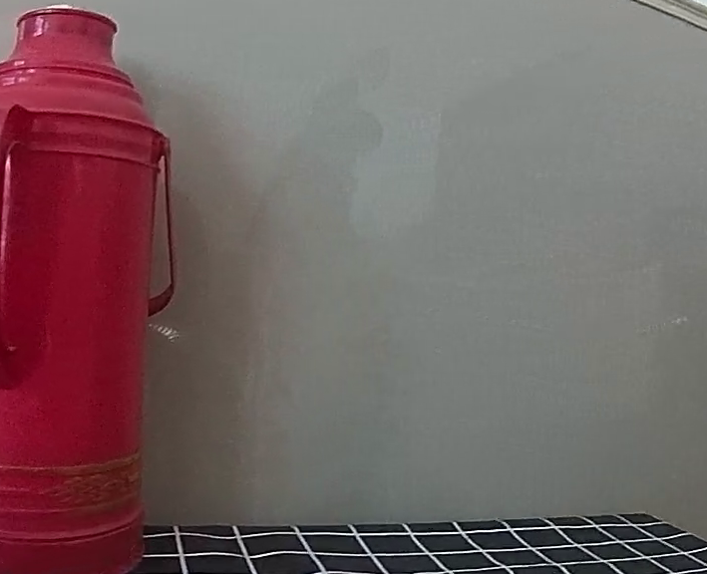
Q: The surface at <35, 466> — depth? Reply in plain English.
A: The distance between the lens and the surface at <35, 466> is 0.382 meters.
Q: What's the distance to the surface at <542, 521> from the camera position? Reply in plain English.
A: The camera depth at the surface at <542, 521> is 0.615 meters.
Q: The surface at <640, 506> and the surface at <260, 314>: which is further from the camera? Reply in plain English.
A: Between the surface at <640, 506> and the surface at <260, 314>, the one lying at greater depth is the surface at <640, 506>.
Q: How far is the surface at <479, 123> from me, looking through this camera? Reply in plain English.
A: The depth of the surface at <479, 123> is 0.630 meters.
Q: What's the camera's distance to the surface at <370, 12>? Reply in plain English.
A: The camera is separated from the surface at <370, 12> by 0.601 meters.
